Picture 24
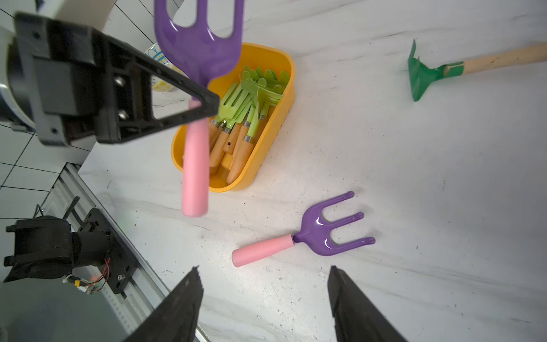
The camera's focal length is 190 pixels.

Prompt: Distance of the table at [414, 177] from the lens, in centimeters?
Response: 27.1 cm.

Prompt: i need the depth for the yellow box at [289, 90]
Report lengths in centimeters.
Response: 30.2 cm.

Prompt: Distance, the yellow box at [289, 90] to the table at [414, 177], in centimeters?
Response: 21.8 cm.

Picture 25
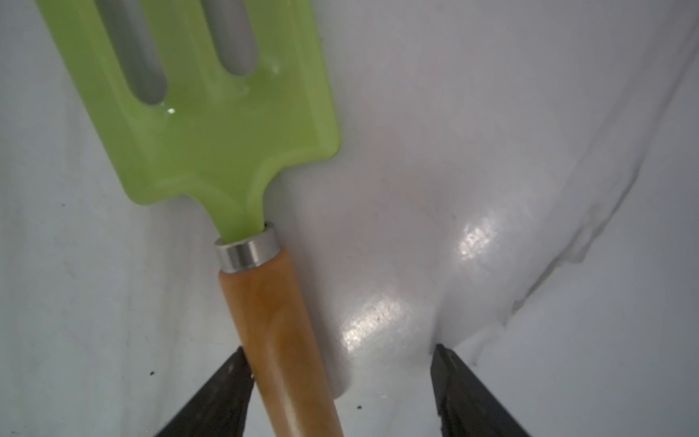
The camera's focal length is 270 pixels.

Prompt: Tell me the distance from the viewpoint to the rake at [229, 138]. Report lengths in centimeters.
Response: 7.4 cm.

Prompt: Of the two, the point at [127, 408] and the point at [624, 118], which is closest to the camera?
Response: The point at [624, 118].

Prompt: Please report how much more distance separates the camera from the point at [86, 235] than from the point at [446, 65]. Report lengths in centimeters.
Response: 2.8 cm.

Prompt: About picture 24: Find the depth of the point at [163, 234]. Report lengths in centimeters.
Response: 38.5 cm.

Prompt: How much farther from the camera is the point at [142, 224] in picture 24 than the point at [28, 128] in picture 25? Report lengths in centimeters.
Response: 32.3 cm.

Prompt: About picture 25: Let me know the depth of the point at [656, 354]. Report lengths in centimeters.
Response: 9.3 cm.

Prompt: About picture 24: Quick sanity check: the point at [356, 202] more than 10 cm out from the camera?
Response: Yes.

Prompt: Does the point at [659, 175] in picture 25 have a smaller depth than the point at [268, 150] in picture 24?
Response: Yes.

